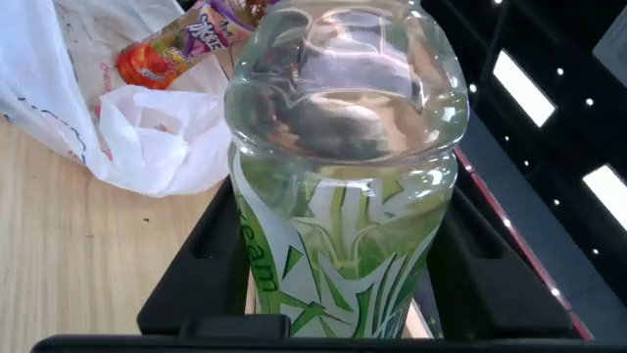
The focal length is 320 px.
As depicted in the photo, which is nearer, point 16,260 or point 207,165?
point 16,260

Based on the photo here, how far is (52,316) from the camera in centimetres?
19.6

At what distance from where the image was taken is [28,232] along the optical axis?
208mm

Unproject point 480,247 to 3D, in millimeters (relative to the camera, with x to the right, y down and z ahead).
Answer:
(44, 19, 82)

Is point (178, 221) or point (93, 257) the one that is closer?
point (93, 257)

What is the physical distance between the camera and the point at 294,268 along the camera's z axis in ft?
0.28

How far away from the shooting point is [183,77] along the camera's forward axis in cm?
41.3

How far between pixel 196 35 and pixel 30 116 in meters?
0.20

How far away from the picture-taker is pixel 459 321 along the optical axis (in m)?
0.08

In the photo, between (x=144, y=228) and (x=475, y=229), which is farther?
(x=144, y=228)

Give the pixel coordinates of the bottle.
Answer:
(342, 147)

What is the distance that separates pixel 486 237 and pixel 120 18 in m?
0.49

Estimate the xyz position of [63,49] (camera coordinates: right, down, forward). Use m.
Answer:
(-0.192, -0.097, 0.246)

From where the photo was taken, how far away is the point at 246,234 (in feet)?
0.30

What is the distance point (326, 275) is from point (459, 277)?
3.4 cm

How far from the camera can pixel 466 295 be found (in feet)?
0.24

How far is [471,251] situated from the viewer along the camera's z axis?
3.23 inches

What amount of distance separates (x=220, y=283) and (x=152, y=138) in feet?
0.92
